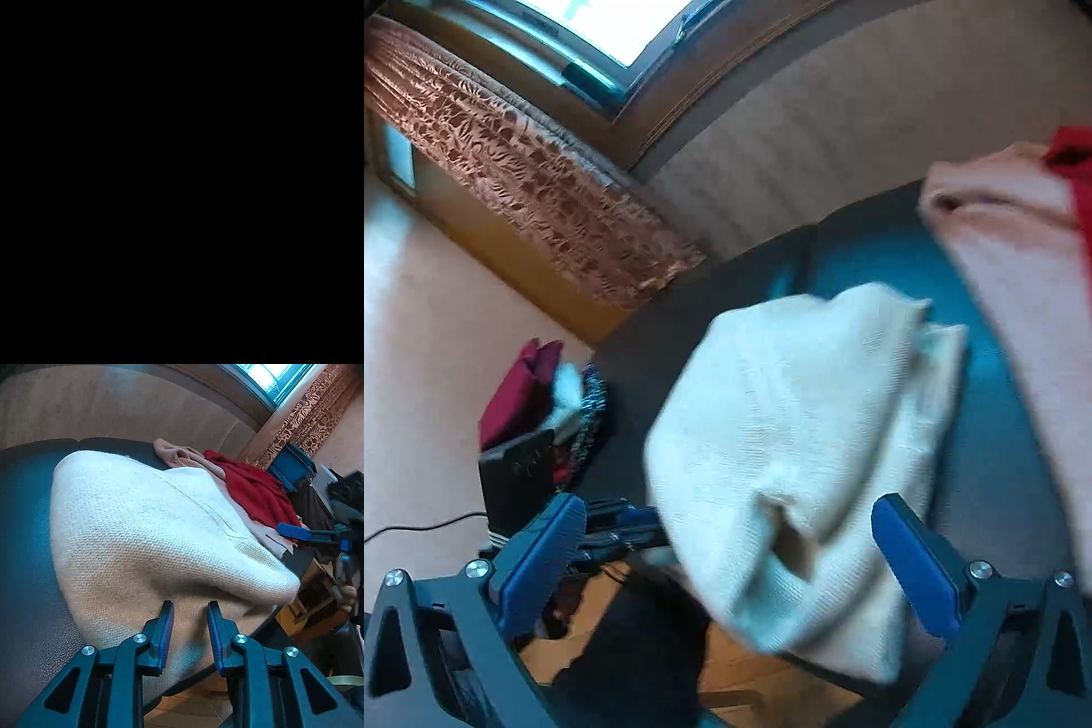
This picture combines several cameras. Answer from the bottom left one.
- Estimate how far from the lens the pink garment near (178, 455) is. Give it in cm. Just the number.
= 40.8
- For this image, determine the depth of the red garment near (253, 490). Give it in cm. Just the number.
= 46.8
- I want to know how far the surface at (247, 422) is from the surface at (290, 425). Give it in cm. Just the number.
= 26.3
